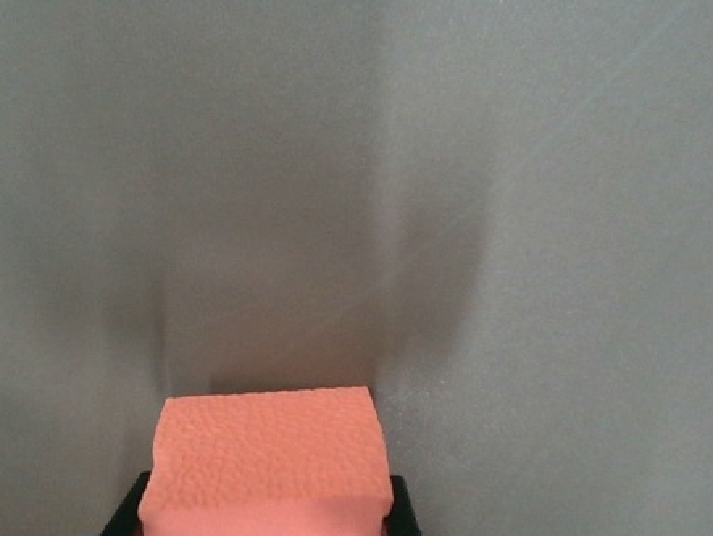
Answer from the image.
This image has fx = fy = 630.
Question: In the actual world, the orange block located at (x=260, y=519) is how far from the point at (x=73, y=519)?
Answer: Approximately 10.5cm.

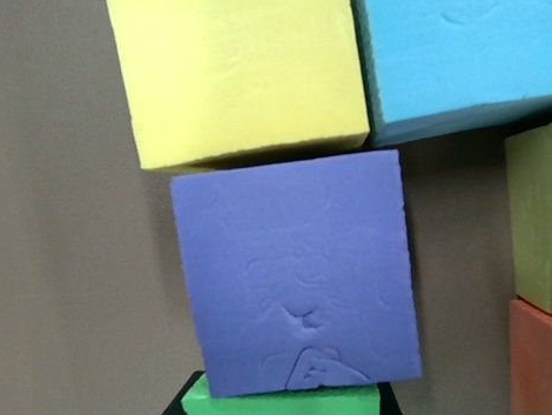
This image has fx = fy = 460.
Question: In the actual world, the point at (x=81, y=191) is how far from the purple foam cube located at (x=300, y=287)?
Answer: Approximately 11.2cm.

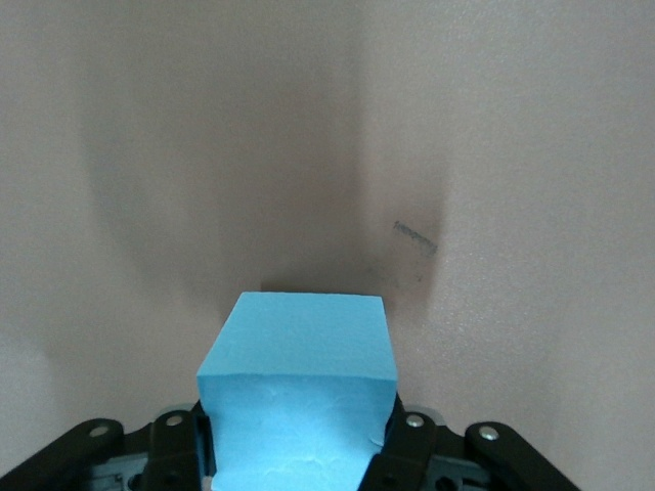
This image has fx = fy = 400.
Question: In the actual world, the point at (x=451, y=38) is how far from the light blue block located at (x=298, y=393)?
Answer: Approximately 12.9cm.

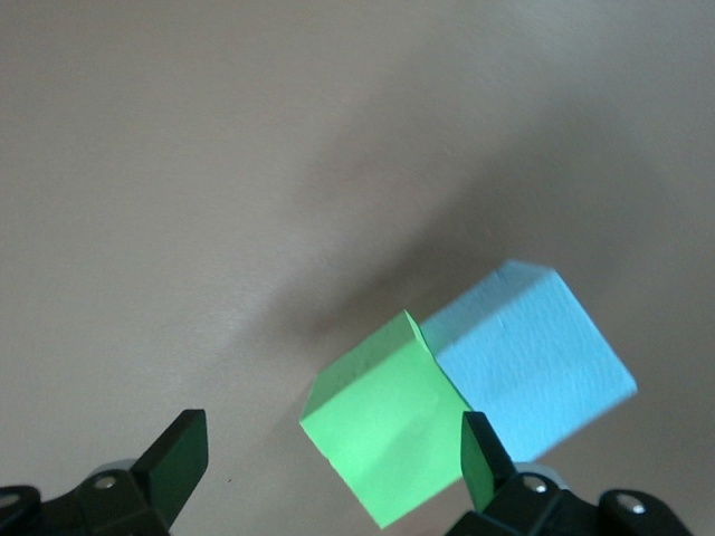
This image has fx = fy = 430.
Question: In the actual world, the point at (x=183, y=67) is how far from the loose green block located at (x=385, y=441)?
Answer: Approximately 21.0cm.

